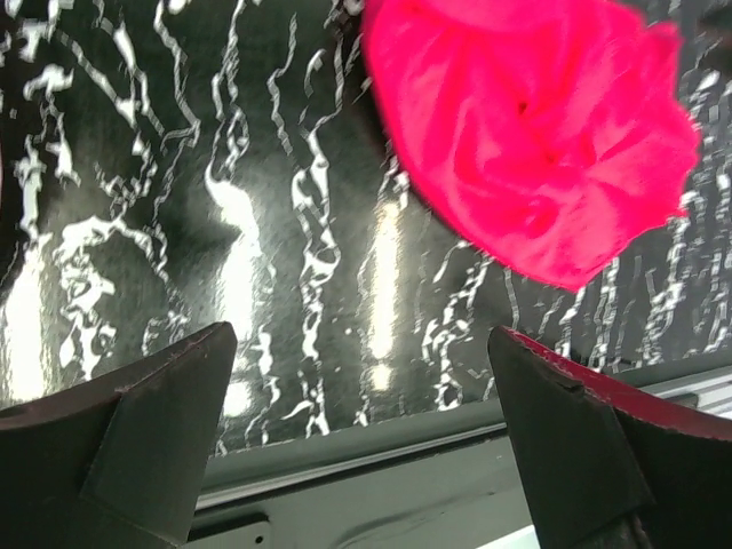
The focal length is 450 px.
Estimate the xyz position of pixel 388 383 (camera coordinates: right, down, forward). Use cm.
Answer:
(1.7, 8.5, 36.2)

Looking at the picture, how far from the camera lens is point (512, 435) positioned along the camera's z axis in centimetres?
12.9

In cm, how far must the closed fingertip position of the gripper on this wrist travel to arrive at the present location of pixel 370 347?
20.0

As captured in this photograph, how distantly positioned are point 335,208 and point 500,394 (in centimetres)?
20.1

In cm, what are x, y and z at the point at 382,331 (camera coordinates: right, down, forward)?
(1.2, 4.1, 34.9)

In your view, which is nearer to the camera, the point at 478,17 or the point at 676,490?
the point at 676,490

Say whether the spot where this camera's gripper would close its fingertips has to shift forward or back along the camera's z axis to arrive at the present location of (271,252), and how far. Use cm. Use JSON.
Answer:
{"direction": "forward", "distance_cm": 14.5}

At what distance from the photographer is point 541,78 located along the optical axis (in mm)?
328

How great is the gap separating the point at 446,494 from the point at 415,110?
1.111 feet

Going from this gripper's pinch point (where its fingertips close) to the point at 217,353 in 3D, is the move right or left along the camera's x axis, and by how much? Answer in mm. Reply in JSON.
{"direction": "left", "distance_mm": 42}

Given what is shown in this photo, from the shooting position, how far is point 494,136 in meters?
0.332

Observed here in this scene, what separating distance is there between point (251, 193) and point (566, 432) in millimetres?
236

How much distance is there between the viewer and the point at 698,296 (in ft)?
1.897

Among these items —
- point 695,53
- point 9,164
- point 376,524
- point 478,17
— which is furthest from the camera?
point 695,53

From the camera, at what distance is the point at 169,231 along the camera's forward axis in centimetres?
26.2

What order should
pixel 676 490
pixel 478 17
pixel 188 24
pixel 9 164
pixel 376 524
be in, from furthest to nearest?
pixel 376 524, pixel 478 17, pixel 188 24, pixel 9 164, pixel 676 490

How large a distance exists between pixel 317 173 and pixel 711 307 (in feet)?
1.962

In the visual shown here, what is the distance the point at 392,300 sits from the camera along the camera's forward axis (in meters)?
0.348

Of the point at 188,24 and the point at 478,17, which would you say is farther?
the point at 478,17

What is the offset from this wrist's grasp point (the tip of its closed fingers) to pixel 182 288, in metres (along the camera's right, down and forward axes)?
(-0.111, -0.013, 0.122)

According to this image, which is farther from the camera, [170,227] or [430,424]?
[430,424]

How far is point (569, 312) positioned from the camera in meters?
0.456

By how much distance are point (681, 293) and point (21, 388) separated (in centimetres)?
66.6

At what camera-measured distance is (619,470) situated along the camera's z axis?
7.6 centimetres

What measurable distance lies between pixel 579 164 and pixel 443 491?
12.48 inches

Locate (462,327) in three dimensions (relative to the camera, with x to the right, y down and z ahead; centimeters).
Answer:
(8.3, 4.3, 38.9)

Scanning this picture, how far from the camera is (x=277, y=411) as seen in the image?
31.9 cm
